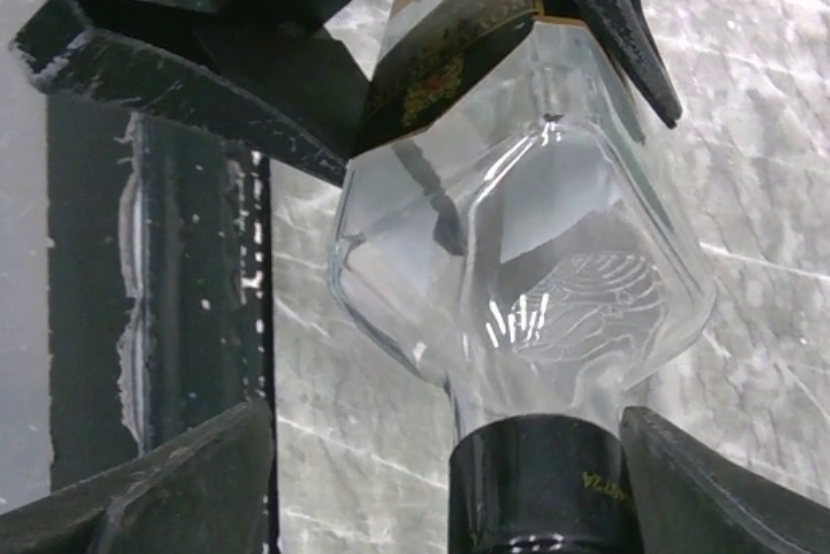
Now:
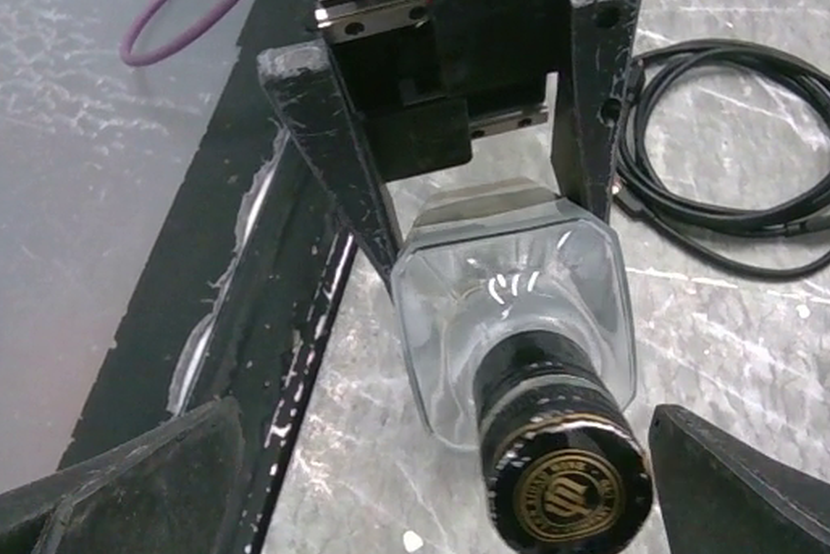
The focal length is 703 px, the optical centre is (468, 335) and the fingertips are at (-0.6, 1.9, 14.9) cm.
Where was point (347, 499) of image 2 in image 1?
[346, 335]
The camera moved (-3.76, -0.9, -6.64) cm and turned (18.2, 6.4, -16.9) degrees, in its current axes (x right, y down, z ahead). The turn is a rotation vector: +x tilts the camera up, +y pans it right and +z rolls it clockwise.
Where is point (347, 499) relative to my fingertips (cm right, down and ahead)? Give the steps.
Same point in image 1: (346, 335)
Lens distortion: small
Corrected for the turn = (346, 335) rotated by (-18.2, -6.4, 16.9) degrees = (228, 515)
Shift in x = 228 - 347 = -119 px
Pixels from centre = 228 - 468 = -240 px
Depth = (focal length * move right - pixels from centre * move ahead) / shift = (703 * (-3.76) - (-240) * (-6.64)) / (-119) = (-2643.28 - 1593.6) / (-119) = -4236.88 / (-119) = 35.6 cm
Right of the camera = (x - centre x) * depth / focal length = (347 - 468) * 35.6 / 703 = -6.1 cm
Down from the camera = (y - centre y) * depth / focal length = (499 - 335) * 35.6 / 703 = 8.3 cm
From the fingertips = (right, down, depth) - fingertips = (-6.1, 8.3, 35.6) - (-0.6, 1.9, 14.9) = (-5.5, 6.4, 20.7) cm
Between the fingers? no
